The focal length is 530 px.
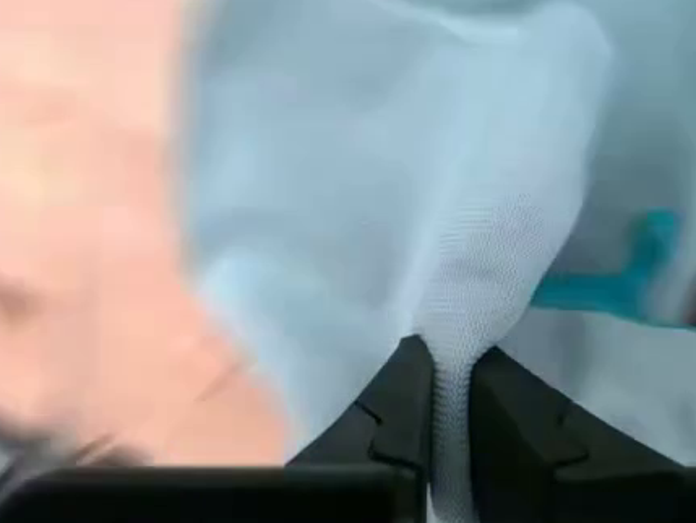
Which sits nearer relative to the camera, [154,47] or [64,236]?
[154,47]

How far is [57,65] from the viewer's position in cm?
19.1

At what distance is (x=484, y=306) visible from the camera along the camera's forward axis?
93 millimetres

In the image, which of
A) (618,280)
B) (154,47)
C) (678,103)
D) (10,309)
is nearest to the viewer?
(678,103)

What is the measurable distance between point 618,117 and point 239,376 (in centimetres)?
17.5

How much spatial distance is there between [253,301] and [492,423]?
0.136 m

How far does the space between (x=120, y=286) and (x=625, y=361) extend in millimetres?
195

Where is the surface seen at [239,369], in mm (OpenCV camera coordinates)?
(-46, 46, 228)

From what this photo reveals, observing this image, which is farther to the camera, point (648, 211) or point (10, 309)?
point (10, 309)

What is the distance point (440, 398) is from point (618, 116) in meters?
0.098

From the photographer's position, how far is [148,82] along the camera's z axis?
0.603ft

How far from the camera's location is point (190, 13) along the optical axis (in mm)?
170

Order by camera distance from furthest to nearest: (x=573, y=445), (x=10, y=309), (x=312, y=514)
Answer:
(x=10, y=309) → (x=573, y=445) → (x=312, y=514)

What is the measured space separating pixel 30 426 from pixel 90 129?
17.4 cm

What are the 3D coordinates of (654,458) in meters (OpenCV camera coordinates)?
(0.035, 0.023, 0.057)

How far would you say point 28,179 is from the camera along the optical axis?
215mm

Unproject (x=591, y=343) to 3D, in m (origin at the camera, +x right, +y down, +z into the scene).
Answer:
(0.077, 0.026, 0.160)

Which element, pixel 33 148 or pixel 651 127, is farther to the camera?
pixel 33 148

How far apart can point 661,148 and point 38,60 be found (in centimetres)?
20.5

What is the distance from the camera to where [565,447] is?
0.196 feet

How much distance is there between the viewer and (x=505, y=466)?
70 mm

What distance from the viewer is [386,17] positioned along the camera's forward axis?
0.144 metres

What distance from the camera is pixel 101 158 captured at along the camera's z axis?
202 mm
